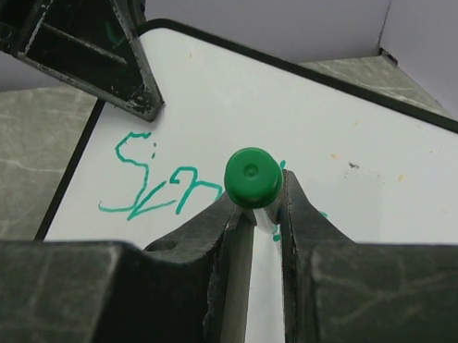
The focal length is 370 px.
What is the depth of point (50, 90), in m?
0.522
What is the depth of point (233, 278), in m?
0.085
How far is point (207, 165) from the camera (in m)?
0.198
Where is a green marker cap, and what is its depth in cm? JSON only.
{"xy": [252, 172], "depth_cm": 9.7}
